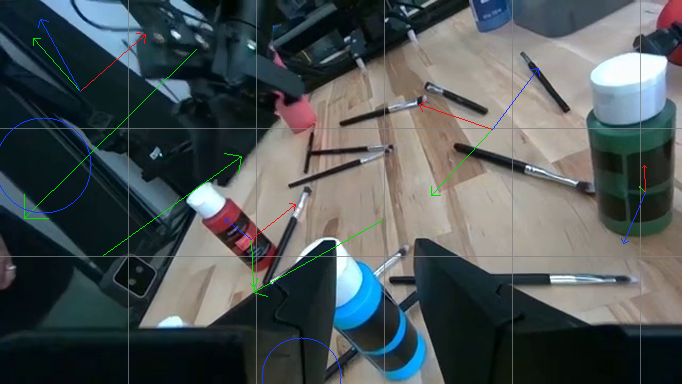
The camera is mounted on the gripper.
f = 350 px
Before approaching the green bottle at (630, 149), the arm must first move 0.124 metres right and 0.017 metres up.
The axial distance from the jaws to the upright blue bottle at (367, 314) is 0.042 metres.
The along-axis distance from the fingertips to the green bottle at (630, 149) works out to 0.065 metres.
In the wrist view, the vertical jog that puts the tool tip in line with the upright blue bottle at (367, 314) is 0.060 metres down.
